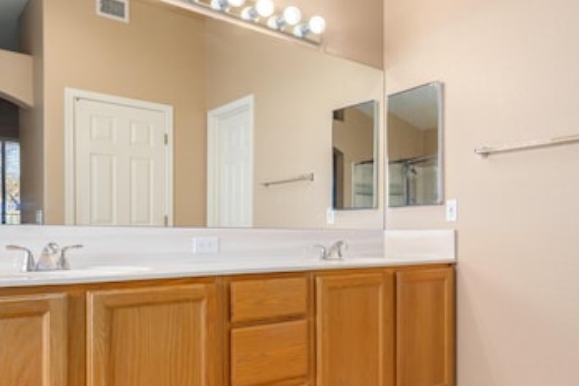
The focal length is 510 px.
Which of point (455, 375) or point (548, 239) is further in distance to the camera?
point (455, 375)

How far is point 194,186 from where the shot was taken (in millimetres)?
2369

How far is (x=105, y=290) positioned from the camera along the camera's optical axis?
1.59 meters

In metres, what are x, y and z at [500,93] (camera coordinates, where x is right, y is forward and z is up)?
(1.01, 2.37, 0.48)

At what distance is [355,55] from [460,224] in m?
1.15

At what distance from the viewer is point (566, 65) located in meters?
2.09

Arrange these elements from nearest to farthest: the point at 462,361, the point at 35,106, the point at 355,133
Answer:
the point at 35,106
the point at 462,361
the point at 355,133

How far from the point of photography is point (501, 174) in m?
2.33

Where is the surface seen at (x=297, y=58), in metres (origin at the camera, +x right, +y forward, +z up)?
(0.06, 2.75, 0.69)

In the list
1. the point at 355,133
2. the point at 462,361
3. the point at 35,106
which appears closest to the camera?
the point at 35,106

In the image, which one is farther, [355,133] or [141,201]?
[355,133]

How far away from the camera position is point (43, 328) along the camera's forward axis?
1492 mm

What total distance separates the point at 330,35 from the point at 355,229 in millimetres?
1066

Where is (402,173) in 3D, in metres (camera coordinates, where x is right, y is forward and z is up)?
(0.65, 2.86, 0.11)

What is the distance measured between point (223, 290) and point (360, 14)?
6.29ft

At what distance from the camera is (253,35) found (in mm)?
2601

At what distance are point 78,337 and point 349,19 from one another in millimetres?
2187

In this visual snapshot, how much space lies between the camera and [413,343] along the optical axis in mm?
2332

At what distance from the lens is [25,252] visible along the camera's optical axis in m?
1.94

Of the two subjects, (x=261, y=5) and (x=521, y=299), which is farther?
(x=261, y=5)

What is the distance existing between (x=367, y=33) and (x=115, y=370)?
227 cm

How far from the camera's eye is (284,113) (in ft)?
8.86

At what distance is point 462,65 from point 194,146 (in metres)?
1.38
